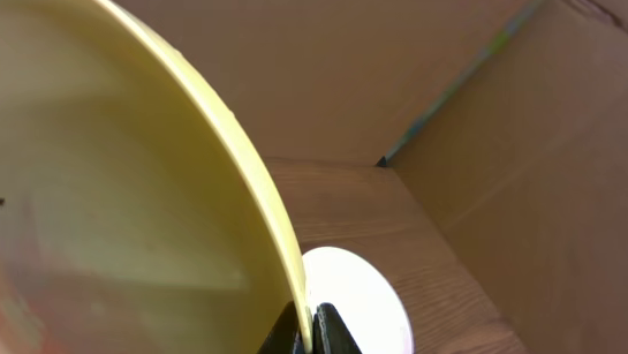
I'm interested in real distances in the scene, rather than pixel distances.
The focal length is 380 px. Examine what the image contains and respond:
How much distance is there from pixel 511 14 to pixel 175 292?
707mm

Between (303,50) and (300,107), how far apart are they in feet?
0.33

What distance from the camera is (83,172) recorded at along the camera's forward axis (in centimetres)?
12.2

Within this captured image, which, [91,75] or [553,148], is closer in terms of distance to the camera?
[91,75]

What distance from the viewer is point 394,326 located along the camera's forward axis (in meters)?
0.47

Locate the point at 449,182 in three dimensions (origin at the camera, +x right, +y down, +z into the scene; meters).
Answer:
(0.279, 0.012, 0.772)

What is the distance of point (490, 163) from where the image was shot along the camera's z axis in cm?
71.7

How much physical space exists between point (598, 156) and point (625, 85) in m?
0.11

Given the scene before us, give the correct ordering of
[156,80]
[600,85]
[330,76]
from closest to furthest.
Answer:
[156,80] → [330,76] → [600,85]

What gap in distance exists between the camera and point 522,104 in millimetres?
683

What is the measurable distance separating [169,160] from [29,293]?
8.6 cm

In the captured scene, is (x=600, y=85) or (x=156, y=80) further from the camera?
(x=600, y=85)

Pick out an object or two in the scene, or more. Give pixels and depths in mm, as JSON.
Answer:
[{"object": "cardboard wall", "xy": [520, 119], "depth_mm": 683}, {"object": "plate", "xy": [95, 212], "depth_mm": 125}]

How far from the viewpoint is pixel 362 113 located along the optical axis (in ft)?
2.13

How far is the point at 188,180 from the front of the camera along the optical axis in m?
0.11

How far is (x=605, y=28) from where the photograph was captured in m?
0.61

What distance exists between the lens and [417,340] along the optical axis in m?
0.51

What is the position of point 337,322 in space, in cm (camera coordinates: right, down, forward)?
(0.5, 3.1, 7.9)
